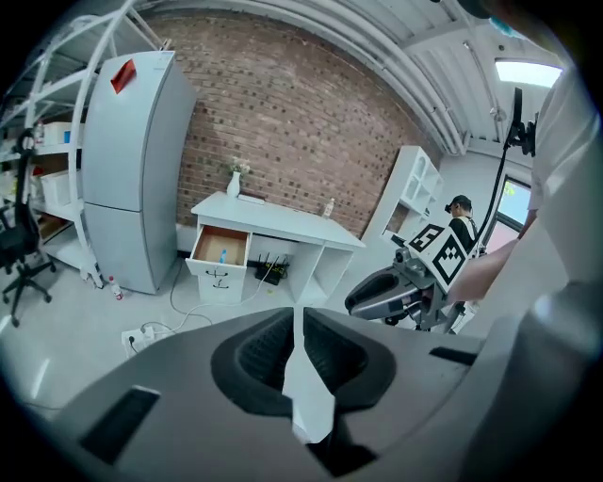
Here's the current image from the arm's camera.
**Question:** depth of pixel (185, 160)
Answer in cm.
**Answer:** 97.6 centimeters, roughly.

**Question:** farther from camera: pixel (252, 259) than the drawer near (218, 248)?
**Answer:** Yes.

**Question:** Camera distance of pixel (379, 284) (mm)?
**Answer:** About 246 millimeters.

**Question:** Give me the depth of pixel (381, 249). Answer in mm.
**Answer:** I'd estimate 1817 millimeters.

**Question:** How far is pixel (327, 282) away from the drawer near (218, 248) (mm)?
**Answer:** approx 1157 millimeters

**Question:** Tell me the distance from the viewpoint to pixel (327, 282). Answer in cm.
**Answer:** The depth is 154.1 centimeters.

